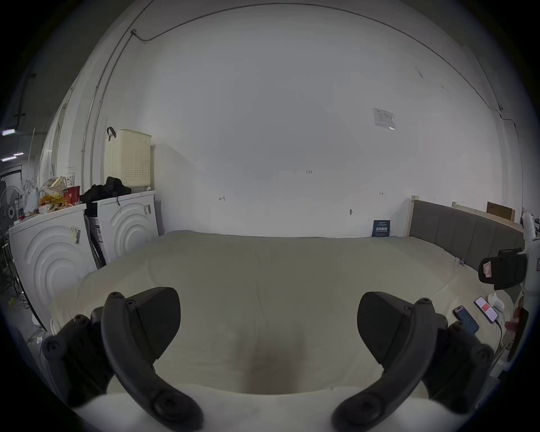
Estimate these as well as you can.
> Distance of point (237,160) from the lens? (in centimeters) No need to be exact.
109 cm.
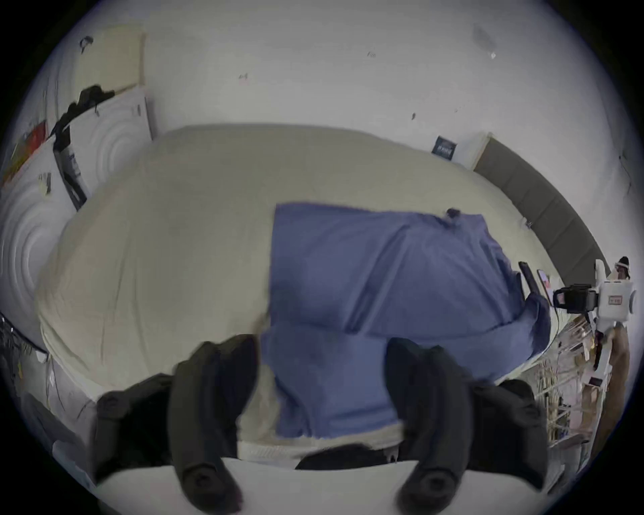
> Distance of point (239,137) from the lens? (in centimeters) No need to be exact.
63 cm.
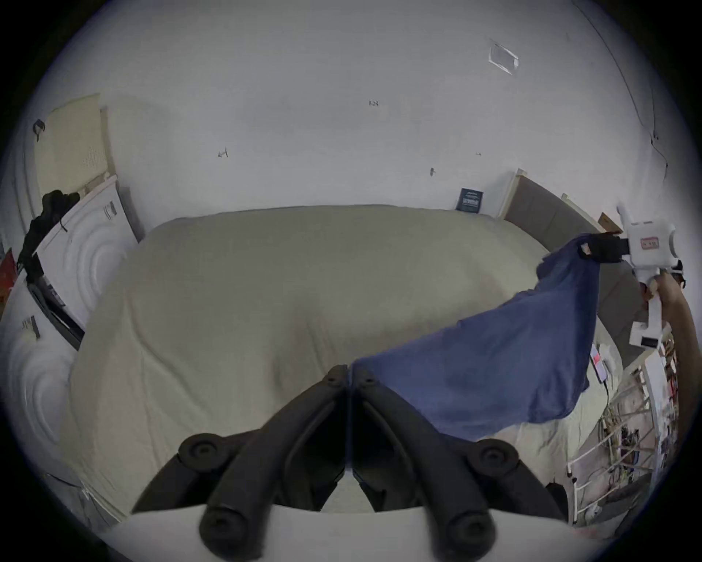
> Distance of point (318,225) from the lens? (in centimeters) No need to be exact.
74 cm.
